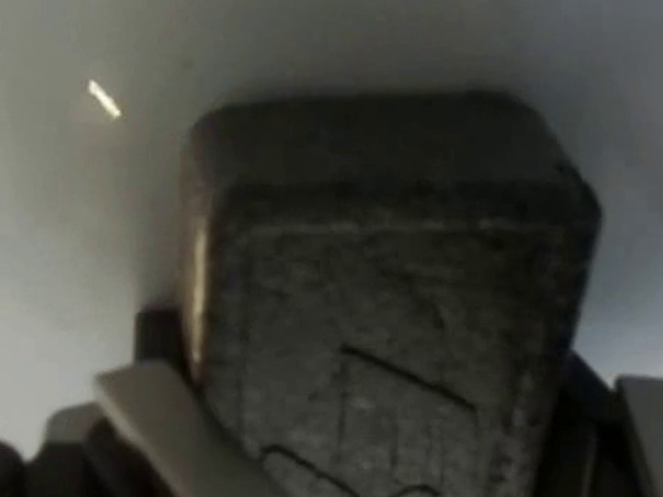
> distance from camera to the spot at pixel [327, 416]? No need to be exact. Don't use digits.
Fourteen centimetres
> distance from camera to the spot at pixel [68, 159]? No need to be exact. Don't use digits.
Fifteen centimetres
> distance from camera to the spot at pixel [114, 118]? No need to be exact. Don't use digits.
Fifteen centimetres
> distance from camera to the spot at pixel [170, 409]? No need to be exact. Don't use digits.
Thirteen centimetres
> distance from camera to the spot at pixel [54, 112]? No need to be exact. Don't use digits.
Fifteen centimetres
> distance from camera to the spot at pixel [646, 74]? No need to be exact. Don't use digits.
Sixteen centimetres
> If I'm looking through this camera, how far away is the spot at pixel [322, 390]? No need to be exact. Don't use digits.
Fourteen centimetres
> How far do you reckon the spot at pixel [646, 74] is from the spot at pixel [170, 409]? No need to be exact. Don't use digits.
Eight centimetres
